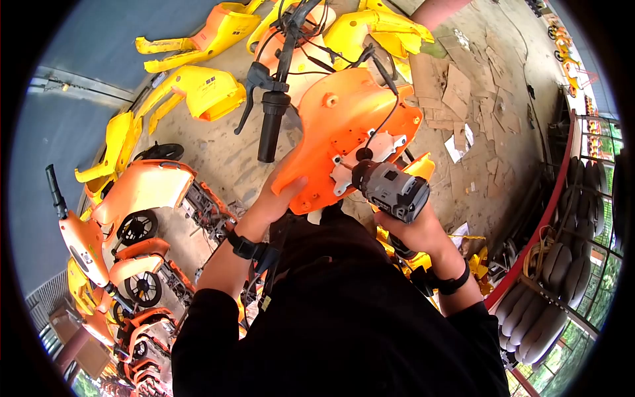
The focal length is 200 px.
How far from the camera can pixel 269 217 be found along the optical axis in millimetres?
347

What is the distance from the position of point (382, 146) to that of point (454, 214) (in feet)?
5.313

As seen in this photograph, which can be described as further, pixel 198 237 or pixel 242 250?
pixel 198 237

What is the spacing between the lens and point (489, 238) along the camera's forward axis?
1.606 meters

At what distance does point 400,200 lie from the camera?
22.7 cm

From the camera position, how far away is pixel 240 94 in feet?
3.762

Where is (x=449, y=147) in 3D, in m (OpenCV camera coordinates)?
(1.071, -0.426, 1.375)

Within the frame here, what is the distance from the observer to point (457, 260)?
0.262 metres

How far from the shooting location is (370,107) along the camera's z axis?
343 millimetres

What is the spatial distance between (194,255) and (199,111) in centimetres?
103.0

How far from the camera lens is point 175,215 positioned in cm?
125.8

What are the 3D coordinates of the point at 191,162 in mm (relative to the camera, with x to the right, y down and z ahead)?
(-901, -262, 1215)

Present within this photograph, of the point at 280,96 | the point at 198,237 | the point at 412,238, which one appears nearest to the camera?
the point at 412,238

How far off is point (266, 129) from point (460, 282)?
45.1cm

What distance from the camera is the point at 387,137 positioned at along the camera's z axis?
0.333m

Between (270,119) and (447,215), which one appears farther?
(447,215)

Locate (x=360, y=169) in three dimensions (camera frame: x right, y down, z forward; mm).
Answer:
(57, -40, 276)

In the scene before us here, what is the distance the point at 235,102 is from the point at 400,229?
4.259 feet

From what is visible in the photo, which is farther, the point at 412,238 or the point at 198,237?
the point at 198,237

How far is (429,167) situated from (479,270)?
1.681 m

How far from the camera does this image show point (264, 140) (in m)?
0.372

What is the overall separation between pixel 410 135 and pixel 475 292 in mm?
322

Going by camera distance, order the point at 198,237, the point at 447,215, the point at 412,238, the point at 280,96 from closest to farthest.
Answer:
the point at 412,238 < the point at 280,96 < the point at 198,237 < the point at 447,215
